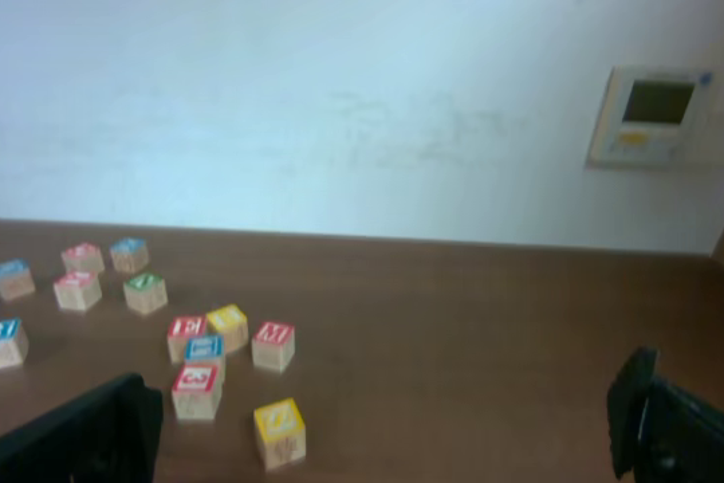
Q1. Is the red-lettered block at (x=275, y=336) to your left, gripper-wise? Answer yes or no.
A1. Yes

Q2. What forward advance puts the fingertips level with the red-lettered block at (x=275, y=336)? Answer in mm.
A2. 259

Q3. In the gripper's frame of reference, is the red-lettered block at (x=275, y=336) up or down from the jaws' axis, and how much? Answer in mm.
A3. down: 178

